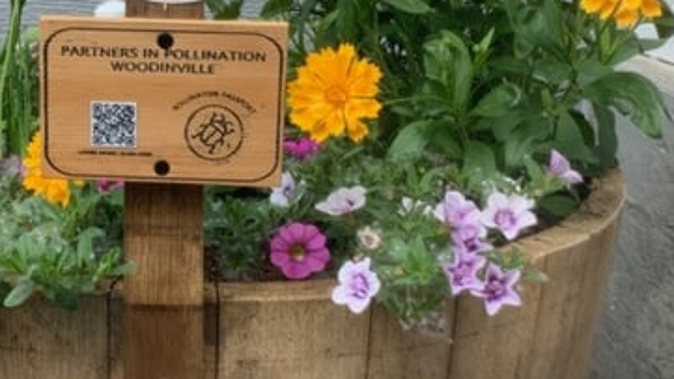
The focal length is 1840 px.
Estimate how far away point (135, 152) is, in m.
1.30
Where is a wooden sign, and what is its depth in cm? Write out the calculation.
Pixel: (163, 99)
Opposite edges: (43, 92), (284, 105)
Size in the image = sqrt((284 - 43)^2 + (105 - 92)^2) = 241 px
True size: about 17.0 cm
Depth = focal length * true size / size in the image = 1840 * 17.0 / 241 = 129.8 cm
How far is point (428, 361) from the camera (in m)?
1.39
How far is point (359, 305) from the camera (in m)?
1.30
